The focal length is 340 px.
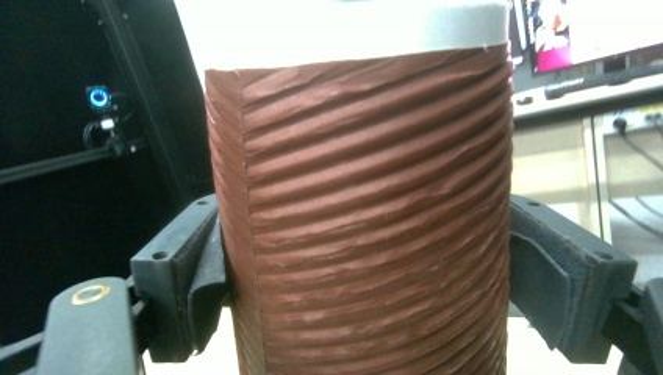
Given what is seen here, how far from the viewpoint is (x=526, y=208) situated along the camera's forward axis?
0.083 meters

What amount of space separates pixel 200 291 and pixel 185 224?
0.75 inches

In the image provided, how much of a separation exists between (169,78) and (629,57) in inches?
74.02

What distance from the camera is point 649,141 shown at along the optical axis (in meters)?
1.143

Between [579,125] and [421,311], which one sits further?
[579,125]

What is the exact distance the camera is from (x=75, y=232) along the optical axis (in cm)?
124.5

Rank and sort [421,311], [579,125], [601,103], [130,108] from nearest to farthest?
[421,311] < [601,103] < [579,125] < [130,108]

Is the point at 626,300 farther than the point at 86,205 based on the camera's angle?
No

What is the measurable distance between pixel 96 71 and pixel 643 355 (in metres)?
1.685

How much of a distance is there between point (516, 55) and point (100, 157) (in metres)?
1.828

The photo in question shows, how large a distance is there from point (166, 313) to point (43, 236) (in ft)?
4.824

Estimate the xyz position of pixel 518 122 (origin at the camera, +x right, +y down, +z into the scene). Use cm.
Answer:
(50.7, -17.6, 91.5)

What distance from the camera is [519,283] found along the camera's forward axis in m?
0.082

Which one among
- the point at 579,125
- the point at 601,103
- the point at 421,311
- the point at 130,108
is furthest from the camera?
the point at 130,108

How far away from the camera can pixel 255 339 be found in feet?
0.218

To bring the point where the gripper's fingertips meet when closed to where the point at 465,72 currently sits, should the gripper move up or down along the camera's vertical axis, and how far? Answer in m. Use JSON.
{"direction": "up", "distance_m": 0.025}

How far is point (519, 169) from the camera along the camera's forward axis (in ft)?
4.578

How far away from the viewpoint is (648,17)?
1279mm

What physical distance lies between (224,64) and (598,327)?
85 millimetres

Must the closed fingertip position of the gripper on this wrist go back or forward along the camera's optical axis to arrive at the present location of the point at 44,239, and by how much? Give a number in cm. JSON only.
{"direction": "forward", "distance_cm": 105.7}

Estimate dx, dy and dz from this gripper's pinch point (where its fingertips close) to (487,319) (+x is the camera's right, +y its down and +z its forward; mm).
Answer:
(23, 20, -44)

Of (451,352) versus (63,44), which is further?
(63,44)

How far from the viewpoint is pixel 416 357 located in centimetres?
6.3

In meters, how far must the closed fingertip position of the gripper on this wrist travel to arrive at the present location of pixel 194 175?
1.542

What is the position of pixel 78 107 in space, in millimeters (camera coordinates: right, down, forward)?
(-962, -308, 1288)

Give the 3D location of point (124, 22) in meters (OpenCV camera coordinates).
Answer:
(-0.834, -0.667, 1.362)

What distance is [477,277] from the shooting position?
65 mm
